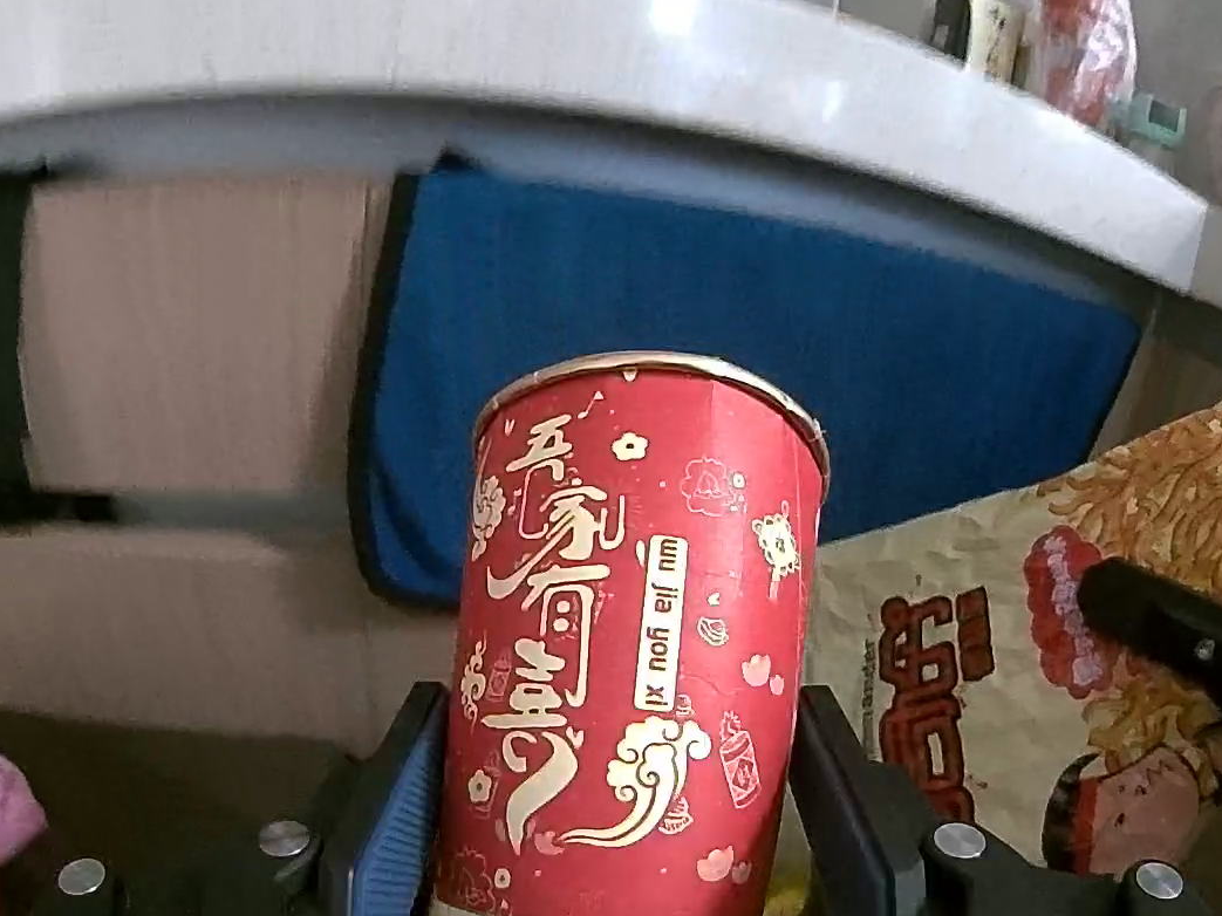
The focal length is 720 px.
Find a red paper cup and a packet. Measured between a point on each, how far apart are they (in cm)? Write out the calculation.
Red paper cup: at (646, 491), depth ≈ 9.6 cm
Packet: at (1107, 750), depth ≈ 14.2 cm
Gap in the image plane ≈ 13.4 cm
Depth gap = 14.2 - 9.6 = 4.6 cm
Distance = sqrt(gap in the image plane^2 + depth gap^2) = sqrt(13.4^2 + 4.6^2) = 14.2 cm
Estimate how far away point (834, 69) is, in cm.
21.0
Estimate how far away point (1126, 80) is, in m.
0.42
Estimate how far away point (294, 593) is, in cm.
29.6
